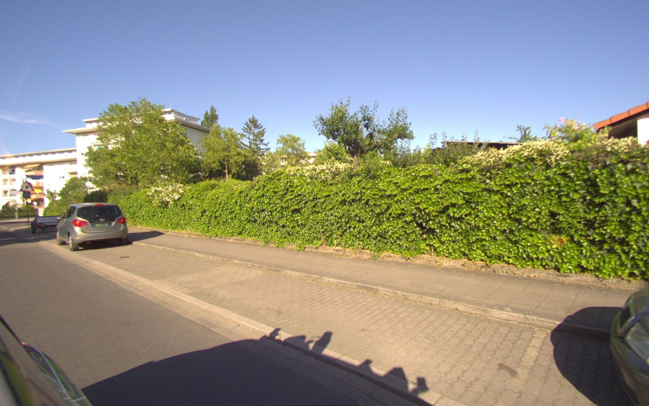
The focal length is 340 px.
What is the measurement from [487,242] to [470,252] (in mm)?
422

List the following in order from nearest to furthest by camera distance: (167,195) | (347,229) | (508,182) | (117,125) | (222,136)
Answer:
1. (508,182)
2. (347,229)
3. (167,195)
4. (117,125)
5. (222,136)

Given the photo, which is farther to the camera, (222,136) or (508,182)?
(222,136)

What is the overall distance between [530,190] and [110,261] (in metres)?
9.76

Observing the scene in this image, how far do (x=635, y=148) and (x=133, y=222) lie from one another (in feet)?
66.2

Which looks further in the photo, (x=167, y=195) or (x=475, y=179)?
(x=167, y=195)

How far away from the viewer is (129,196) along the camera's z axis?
19494mm

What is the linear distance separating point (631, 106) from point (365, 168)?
6.04m

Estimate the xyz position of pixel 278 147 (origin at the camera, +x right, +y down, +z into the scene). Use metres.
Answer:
(-8.18, -10.58, 67.43)

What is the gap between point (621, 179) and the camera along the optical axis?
460 centimetres

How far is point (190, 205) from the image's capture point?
45.3 ft

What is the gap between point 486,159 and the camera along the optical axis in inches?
246

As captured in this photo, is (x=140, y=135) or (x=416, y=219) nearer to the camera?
(x=416, y=219)

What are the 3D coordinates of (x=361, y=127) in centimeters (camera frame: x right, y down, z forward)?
(113, -193, 902)

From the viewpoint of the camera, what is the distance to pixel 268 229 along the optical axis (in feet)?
33.5

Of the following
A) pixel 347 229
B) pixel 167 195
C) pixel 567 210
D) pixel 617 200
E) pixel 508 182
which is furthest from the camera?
pixel 167 195

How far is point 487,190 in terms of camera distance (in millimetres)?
5851

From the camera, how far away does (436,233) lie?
268 inches

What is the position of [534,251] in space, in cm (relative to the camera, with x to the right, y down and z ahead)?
(350, 78, 548)

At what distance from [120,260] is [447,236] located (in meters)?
8.21

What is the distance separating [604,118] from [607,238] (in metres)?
4.46

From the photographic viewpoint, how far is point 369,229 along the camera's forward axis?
764 cm

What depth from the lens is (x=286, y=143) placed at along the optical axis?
6327 centimetres
